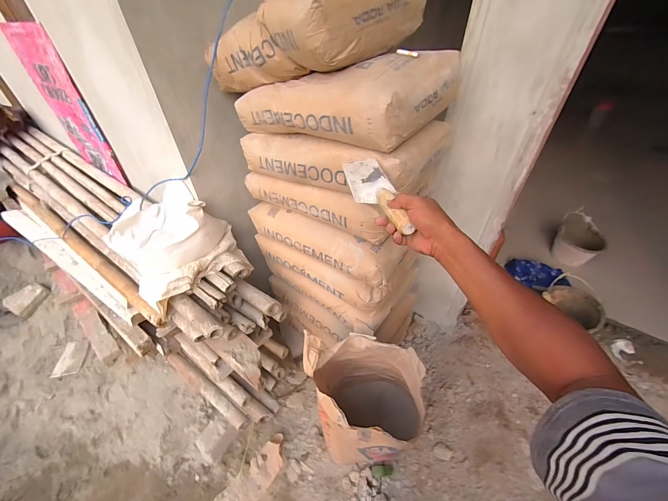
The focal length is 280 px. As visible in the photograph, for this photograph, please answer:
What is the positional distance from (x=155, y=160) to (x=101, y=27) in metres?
0.410

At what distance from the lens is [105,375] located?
155.2cm

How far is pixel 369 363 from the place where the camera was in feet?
3.512

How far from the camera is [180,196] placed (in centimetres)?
102.2

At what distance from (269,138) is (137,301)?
30.53 inches

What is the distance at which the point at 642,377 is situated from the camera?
1409mm

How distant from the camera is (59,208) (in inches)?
56.51

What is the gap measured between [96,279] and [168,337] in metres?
0.486

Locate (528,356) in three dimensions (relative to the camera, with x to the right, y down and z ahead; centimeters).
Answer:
(24.1, 13.2, 34.8)

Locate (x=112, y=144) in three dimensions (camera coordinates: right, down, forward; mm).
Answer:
(-1006, -479, 1271)

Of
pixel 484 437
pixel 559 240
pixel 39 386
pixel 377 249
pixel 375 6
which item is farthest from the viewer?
pixel 559 240

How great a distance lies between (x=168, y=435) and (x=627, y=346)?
2.310 m

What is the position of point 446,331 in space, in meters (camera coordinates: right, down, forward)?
(0.589, 0.426, 1.475)

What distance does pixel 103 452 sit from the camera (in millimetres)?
1286

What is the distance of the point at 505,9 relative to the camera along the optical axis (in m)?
0.693

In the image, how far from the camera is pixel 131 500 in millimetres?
1144

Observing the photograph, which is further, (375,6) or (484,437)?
(484,437)

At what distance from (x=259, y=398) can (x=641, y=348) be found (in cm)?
192.2

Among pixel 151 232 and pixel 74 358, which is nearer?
pixel 151 232

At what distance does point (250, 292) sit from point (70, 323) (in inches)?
57.78

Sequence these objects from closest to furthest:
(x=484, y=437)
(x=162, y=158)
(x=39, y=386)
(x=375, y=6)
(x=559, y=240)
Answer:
(x=375, y=6)
(x=162, y=158)
(x=484, y=437)
(x=39, y=386)
(x=559, y=240)

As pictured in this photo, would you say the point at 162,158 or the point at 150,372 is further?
the point at 150,372

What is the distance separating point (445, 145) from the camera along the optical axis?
33.17 inches
